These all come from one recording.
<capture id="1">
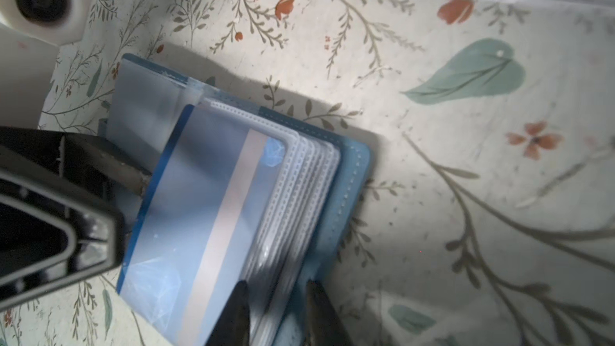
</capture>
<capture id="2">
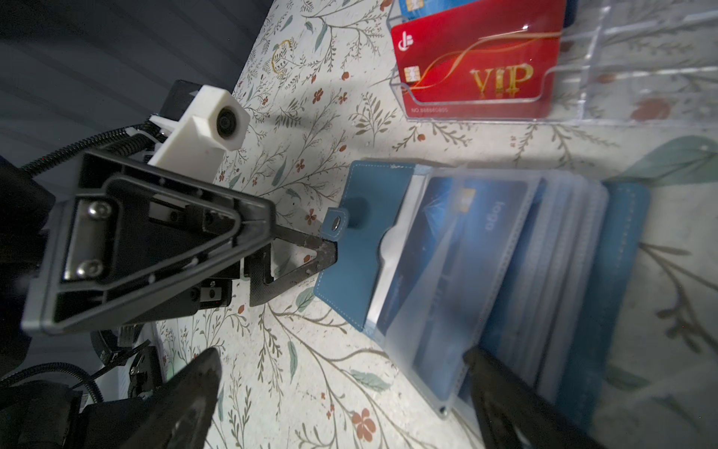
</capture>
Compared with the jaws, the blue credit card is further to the right in the image.
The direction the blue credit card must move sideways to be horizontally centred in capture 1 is right.
